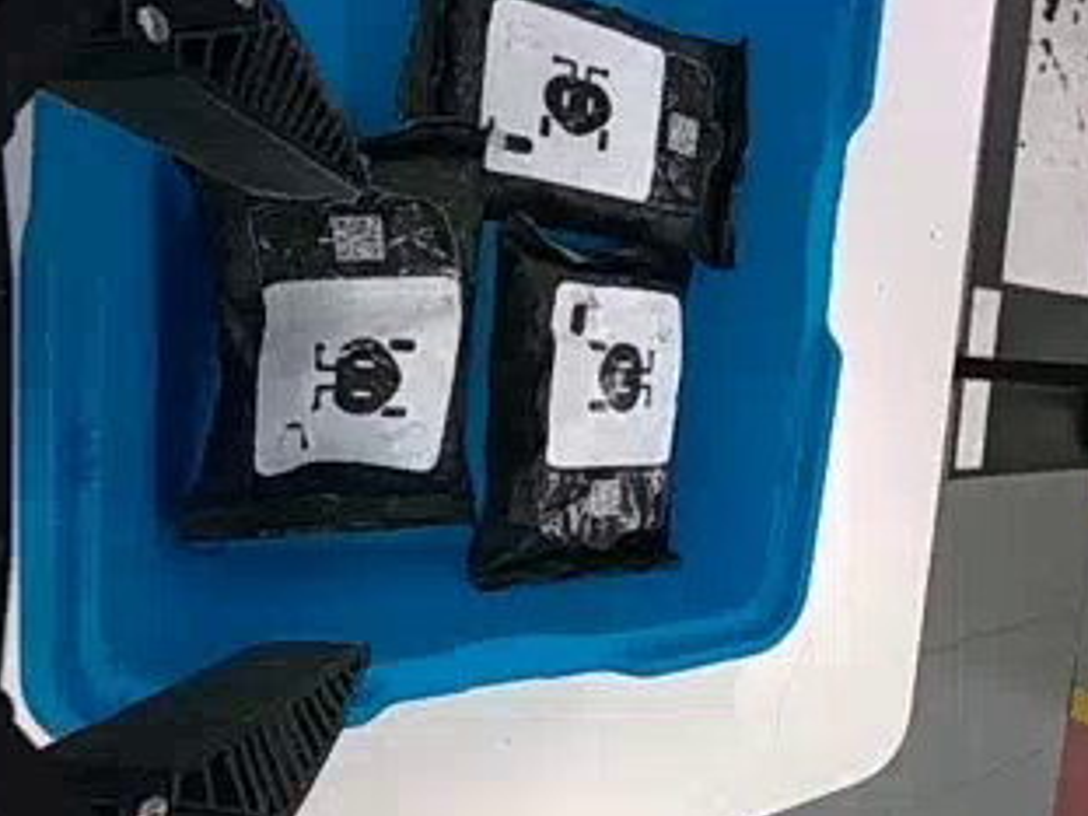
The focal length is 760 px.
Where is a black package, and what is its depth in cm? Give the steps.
Location: (603, 96)
Endpoints: (407, 75), (745, 154)
Size in the image = sqrt((745 - 407)^2 + (154 - 75)^2) = 347 px
True size ≈ 12.8 cm
Depth = focal length * true size / size in the image = 760 * 12.8 / 347 = 28.0 cm
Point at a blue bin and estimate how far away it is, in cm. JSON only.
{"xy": [145, 604], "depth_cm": 19.9}
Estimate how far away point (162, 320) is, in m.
0.21
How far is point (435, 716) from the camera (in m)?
0.30
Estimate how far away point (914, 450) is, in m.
0.43
